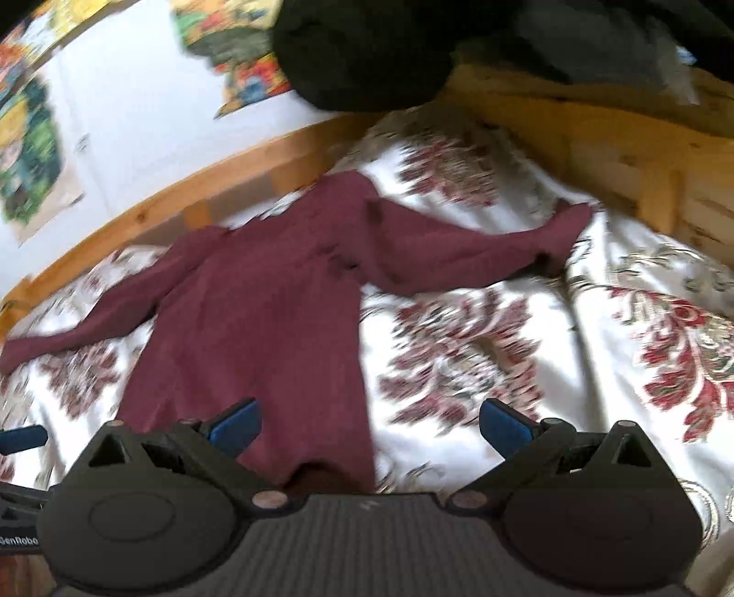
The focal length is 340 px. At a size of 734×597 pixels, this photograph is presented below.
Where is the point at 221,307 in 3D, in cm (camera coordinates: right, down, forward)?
(-20.8, -1.6, 44.1)

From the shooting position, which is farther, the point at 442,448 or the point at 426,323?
the point at 426,323

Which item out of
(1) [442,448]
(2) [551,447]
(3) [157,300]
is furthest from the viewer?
(3) [157,300]

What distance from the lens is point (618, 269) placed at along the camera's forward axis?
10.79 inches

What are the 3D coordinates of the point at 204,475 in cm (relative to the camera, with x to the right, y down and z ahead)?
(-3.7, 3.4, 6.3)

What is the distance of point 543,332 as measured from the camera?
259mm

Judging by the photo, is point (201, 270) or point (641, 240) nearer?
point (641, 240)

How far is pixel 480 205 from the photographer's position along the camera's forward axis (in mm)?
418

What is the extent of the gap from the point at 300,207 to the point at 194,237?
217 mm

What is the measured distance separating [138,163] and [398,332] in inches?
24.97

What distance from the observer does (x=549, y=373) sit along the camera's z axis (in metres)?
0.243

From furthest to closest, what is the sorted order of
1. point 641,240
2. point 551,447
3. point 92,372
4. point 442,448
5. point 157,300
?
point 157,300 → point 92,372 → point 641,240 → point 442,448 → point 551,447

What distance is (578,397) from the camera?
218 mm

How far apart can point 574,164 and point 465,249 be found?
237 mm

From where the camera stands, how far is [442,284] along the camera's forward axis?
0.349 m

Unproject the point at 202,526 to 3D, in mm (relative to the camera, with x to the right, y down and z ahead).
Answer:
(-28, 35, 44)

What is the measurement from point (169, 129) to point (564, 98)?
2.274 ft

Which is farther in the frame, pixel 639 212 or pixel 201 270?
pixel 201 270

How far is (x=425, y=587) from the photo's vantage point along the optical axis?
0.116 ft

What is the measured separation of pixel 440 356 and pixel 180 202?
55.4 cm

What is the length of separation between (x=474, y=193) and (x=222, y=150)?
496 mm

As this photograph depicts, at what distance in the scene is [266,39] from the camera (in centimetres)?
48.3

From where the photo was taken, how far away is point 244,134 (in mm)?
581
